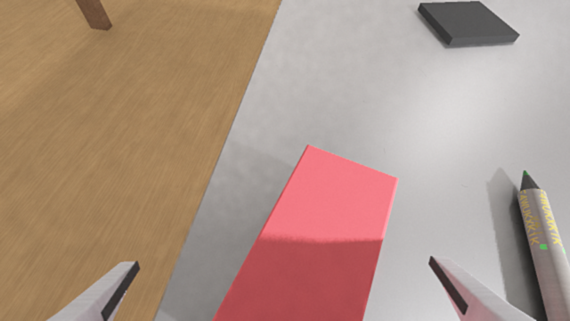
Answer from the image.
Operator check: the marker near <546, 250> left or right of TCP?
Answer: Right
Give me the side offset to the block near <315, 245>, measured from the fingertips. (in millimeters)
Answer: Right: 13 mm
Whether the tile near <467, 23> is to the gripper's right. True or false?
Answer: True
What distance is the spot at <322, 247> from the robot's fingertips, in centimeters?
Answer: About 1.9 cm
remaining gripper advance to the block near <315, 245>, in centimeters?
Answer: About 1.1 cm
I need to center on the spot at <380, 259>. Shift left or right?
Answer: Right
